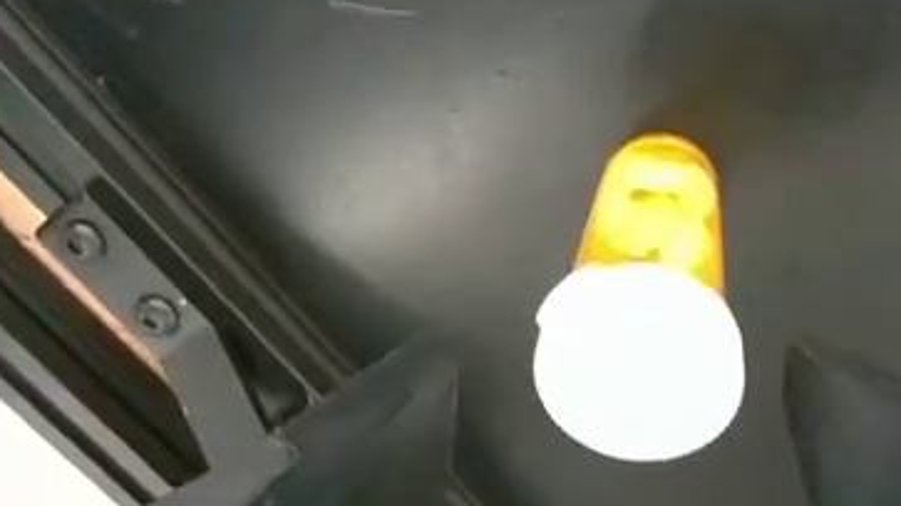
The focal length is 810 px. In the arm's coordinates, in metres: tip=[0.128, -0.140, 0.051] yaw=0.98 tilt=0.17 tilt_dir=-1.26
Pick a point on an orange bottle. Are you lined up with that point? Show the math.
Orange bottle: pixel (649, 296)
Going straight down, the gripper lands at: (625, 365)
Error right in the picture ~ 0.003 m
Error up in the picture ~ 0.010 m
Picture right, in the arm's axes = (cos(yaw), sin(yaw)) = (cos(0.98), sin(0.98)) = (0.557, 0.830)
Picture up, in the arm's axes = (-sin(yaw), cos(yaw)) = (-0.830, 0.557)
Move = error right * picture right + error up * picture up = 0.003 * (0.557, 0.830) + 0.010 * (-0.830, 0.557) = (-0.007, 0.008) m
New position = tip + move = (0.128, -0.140) + (-0.007, 0.008) = (0.121, -0.132) m
Length of the move = sqrt((-0.007)**2 + 0.008**2) = 0.011 m
Lined up (within 0.02 m)? 0.011 < 0.02, so yes
